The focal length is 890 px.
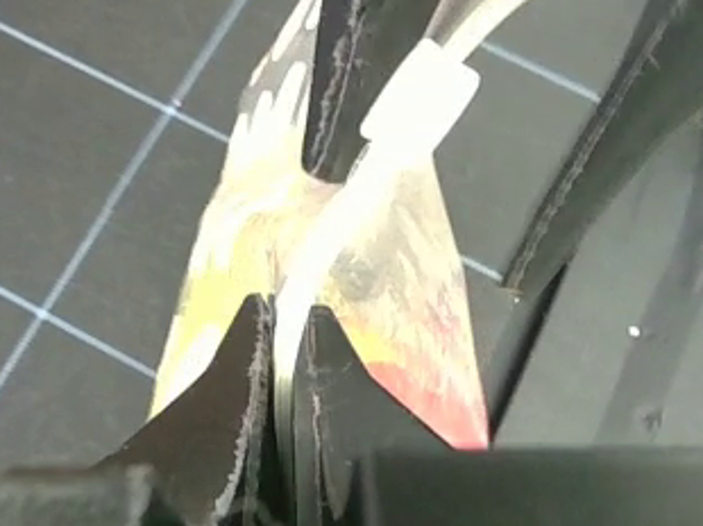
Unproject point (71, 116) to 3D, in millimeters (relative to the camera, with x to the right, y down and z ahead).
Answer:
(-129, -67, 400)

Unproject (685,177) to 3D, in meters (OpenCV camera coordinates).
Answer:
(0.153, -0.039, 0.415)

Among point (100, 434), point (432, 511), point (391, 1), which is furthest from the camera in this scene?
point (100, 434)

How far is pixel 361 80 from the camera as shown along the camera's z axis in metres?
0.136

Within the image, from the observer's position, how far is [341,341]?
0.410 ft

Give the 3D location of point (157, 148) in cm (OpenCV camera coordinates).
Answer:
(-8.8, -5.2, 40.0)

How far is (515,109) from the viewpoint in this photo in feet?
1.381

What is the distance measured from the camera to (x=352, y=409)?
0.097m

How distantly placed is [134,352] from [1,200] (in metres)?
0.093

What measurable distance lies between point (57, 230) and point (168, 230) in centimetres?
4.9

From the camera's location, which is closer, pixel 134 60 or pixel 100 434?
pixel 100 434

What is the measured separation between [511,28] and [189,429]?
379 millimetres

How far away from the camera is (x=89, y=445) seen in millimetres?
361

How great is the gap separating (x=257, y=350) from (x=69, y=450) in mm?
268

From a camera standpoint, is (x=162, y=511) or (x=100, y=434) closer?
(x=162, y=511)

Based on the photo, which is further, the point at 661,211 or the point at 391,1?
the point at 661,211

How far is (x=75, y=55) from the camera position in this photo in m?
0.410

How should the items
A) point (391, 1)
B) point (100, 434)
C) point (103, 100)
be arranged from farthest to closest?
point (103, 100) > point (100, 434) > point (391, 1)

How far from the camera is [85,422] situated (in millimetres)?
363

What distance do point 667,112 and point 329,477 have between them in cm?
6.8

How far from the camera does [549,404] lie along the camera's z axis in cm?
38.0

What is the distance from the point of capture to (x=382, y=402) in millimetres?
100

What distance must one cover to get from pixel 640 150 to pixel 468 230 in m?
0.282
